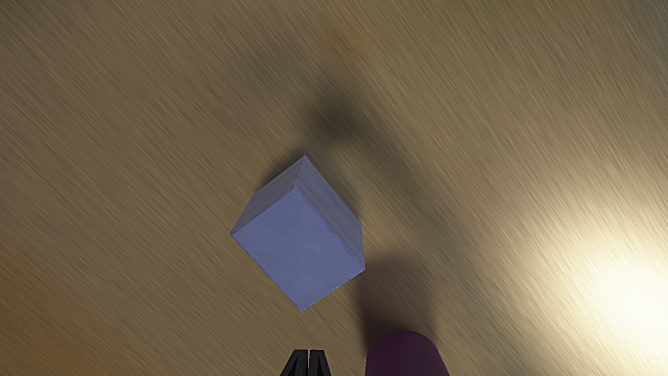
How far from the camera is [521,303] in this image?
0.269 meters

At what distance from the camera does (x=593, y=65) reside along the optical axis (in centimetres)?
22.3

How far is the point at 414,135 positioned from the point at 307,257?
3.60 inches

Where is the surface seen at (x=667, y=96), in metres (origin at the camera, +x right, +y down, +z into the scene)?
(0.176, -0.048, 0.227)

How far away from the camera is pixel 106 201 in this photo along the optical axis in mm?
254

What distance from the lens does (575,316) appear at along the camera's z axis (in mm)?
271

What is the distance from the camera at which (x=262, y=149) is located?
242mm

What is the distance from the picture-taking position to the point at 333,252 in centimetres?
19.9

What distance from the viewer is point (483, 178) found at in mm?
244

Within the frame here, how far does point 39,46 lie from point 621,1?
0.980 ft

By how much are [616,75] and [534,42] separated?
47 millimetres

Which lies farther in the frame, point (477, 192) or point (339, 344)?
point (339, 344)

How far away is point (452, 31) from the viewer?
219mm

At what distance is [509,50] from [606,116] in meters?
0.065

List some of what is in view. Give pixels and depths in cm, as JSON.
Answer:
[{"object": "block", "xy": [302, 234], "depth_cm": 19.6}]

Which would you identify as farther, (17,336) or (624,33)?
(17,336)

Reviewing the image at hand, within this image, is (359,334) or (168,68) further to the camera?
(359,334)

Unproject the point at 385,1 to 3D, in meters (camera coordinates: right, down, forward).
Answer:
(0.026, -0.093, 0.216)
